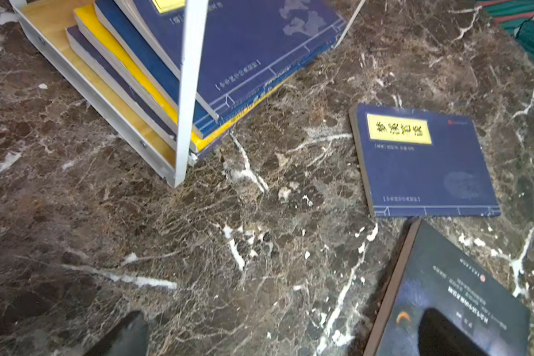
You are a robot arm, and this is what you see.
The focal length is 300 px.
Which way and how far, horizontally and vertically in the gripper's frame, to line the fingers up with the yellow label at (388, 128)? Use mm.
138mm to the right and 50mm down
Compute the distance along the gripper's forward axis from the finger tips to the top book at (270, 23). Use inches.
Around 9.3in
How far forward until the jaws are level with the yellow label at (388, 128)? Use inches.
Around 11.1in
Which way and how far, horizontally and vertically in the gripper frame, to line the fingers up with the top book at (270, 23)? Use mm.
6mm to the left and 66mm up
